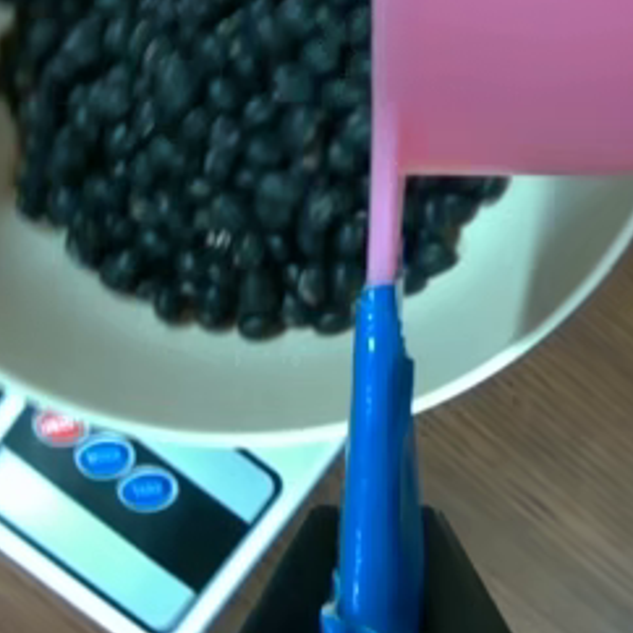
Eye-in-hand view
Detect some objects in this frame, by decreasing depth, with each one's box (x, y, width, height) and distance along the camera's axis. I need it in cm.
- black bean: [411, 241, 47, 36]; 19.9 cm
- black bean: [330, 259, 36, 50]; 19.5 cm
- black bean: [335, 214, 34, 45]; 19.4 cm
- black bean: [154, 285, 34, 39]; 19.3 cm
- black bean: [296, 264, 34, 45]; 19.2 cm
- black bean: [99, 248, 42, 45]; 19.1 cm
- black bean: [238, 269, 42, 47]; 19.1 cm
- black bean: [241, 94, 39, 34]; 19.0 cm
- black bean: [212, 194, 36, 39]; 19.0 cm
- black bean: [254, 173, 47, 57]; 18.9 cm
- black bean: [243, 133, 39, 37]; 18.9 cm

